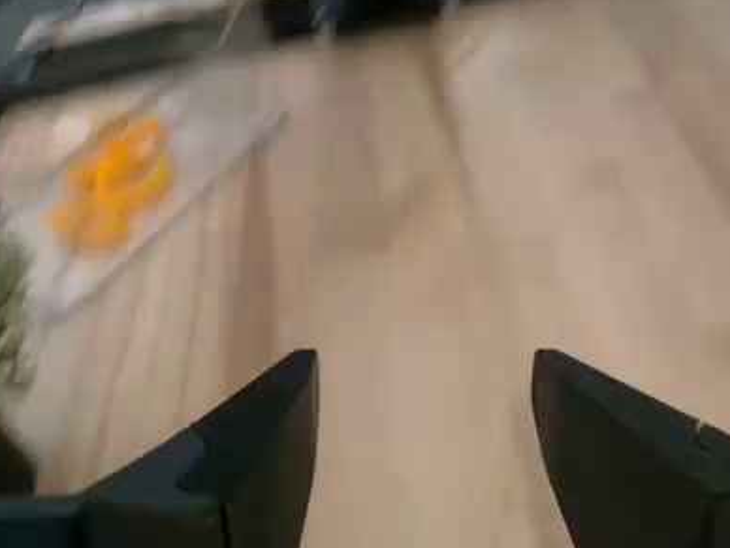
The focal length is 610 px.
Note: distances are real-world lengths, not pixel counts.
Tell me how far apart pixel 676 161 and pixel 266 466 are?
353mm

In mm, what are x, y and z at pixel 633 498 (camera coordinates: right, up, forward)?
(32, -27, 72)

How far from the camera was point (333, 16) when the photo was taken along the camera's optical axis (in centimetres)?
53.4

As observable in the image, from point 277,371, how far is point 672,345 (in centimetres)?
23.8

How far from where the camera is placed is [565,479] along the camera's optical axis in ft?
0.299

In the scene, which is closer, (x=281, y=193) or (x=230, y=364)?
(x=230, y=364)

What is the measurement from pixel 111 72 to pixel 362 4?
0.764ft

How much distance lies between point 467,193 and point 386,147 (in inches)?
2.95

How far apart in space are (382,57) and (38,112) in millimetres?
308

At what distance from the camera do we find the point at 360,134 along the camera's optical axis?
0.432m

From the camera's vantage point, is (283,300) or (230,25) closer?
(283,300)

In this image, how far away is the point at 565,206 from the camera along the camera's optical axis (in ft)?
1.140

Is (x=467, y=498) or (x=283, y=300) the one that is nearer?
(x=467, y=498)

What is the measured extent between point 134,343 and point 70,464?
71mm

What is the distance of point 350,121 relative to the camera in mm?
444

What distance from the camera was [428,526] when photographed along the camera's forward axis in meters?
0.246

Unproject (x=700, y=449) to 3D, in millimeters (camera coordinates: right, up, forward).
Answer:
(37, -20, 67)

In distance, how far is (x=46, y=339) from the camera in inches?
14.11

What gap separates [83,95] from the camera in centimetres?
54.4

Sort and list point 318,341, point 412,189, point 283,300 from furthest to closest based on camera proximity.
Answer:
point 412,189 > point 283,300 > point 318,341

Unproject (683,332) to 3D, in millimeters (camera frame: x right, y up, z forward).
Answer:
(148, -27, 279)

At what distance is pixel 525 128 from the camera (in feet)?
1.312

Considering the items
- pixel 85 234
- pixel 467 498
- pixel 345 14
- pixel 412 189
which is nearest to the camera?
pixel 467 498
